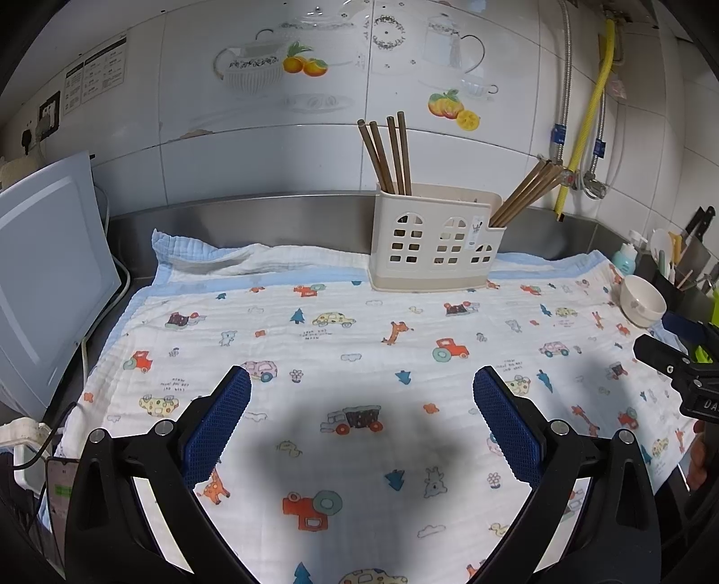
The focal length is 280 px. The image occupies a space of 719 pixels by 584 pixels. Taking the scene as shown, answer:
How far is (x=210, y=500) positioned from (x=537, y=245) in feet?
2.262

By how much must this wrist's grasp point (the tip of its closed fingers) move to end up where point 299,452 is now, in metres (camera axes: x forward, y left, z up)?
(0.065, 0.051, -0.098)

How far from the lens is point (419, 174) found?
1.396 feet

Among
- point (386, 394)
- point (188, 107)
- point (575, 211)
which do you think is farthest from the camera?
point (575, 211)

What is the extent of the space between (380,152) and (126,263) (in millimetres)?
481

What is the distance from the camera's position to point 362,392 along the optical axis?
9.89 inches

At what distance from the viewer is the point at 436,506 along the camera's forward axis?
0.159m

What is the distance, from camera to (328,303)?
359 millimetres

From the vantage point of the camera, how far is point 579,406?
0.741ft

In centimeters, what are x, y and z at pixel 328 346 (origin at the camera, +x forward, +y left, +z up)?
(29.8, 3.7, -6.1)

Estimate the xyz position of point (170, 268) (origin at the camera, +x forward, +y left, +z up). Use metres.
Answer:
(0.386, 0.323, 0.038)

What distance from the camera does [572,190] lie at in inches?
18.96

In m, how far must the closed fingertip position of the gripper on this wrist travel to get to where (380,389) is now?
0.140

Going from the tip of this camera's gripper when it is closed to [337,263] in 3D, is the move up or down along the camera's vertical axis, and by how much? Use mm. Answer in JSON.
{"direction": "up", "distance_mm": 77}

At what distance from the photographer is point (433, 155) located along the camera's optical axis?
40.9 centimetres

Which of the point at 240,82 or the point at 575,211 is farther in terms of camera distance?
the point at 575,211

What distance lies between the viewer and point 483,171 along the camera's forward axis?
436 millimetres

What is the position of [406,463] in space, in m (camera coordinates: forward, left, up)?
(0.193, -0.036, -0.141)

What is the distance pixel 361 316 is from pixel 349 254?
0.438 feet

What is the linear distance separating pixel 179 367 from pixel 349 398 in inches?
7.42

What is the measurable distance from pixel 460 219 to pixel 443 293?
0.115m

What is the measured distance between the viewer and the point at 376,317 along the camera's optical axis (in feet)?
1.125

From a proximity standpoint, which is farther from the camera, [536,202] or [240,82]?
[536,202]

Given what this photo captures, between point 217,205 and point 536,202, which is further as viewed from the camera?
point 536,202

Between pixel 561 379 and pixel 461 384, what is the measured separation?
141 mm

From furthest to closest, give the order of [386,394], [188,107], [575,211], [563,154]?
1. [575,211]
2. [563,154]
3. [188,107]
4. [386,394]

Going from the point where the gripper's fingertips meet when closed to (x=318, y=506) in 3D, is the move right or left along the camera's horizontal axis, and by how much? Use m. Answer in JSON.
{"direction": "left", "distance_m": 0.032}
